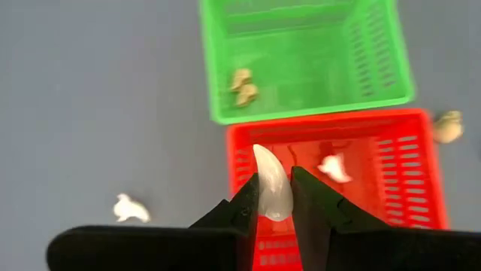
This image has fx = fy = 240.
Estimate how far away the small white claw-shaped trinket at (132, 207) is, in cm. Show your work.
True span ≈ 2.8 cm
Opposite edges: (113, 207), (145, 208)
Span in pixels = √((145 − 113)² + (208 − 207)²) = 32 px
Depth = focal length × true span / span in pixels = 240 × 2.8 / 32 = 21.0 cm
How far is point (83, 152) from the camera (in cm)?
23.8
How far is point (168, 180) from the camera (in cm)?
23.4
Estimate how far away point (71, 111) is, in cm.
24.3
